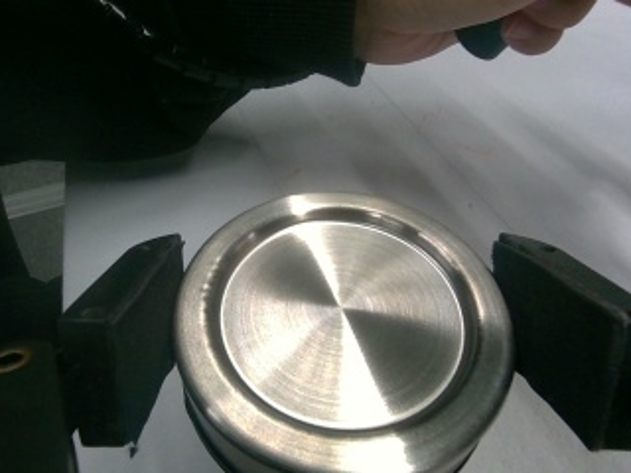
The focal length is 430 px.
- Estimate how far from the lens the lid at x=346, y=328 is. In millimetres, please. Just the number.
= 76
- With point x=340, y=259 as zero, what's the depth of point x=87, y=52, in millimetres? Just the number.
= 96
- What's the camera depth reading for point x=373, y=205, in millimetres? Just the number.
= 93
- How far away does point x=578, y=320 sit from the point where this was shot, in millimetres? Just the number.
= 71
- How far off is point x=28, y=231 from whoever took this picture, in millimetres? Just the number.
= 1033
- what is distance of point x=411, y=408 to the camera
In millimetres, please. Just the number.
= 68
